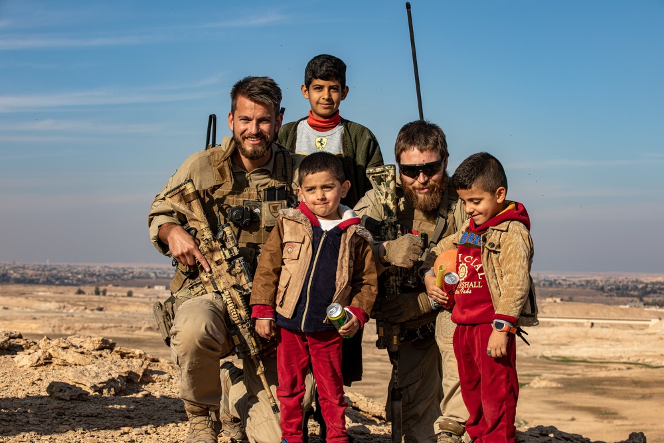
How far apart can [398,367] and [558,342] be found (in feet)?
112

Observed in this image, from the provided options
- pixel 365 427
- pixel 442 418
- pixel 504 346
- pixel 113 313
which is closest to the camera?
pixel 504 346

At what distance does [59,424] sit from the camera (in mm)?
6383

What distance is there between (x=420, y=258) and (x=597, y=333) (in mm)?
36699

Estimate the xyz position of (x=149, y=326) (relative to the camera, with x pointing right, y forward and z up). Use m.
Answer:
(-9.08, 35.75, -5.23)

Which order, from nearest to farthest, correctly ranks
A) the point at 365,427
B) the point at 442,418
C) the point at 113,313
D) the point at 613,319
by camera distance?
the point at 442,418
the point at 365,427
the point at 113,313
the point at 613,319

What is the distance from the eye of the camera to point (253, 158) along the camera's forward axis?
5.82 metres

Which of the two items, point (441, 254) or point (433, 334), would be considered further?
point (433, 334)

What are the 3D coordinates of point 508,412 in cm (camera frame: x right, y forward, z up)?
(110, 447, -119)

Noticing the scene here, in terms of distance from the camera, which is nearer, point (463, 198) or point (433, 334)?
point (463, 198)

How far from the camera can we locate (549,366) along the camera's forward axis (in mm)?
29125

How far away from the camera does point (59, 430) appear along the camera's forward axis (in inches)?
242

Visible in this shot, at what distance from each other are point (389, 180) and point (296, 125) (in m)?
1.36

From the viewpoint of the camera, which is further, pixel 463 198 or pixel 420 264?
pixel 420 264

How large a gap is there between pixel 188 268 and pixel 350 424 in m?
2.66

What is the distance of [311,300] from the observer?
4723mm

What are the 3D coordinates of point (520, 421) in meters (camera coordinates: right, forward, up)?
(4.16, 15.78, -4.40)

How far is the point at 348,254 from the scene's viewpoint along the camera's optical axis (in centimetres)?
480

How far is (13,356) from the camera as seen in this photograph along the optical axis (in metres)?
8.88

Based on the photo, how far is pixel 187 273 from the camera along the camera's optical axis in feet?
19.4

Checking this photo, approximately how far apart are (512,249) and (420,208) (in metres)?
1.36

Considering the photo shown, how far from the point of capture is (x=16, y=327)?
29453 mm

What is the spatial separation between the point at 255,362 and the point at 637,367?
999 inches
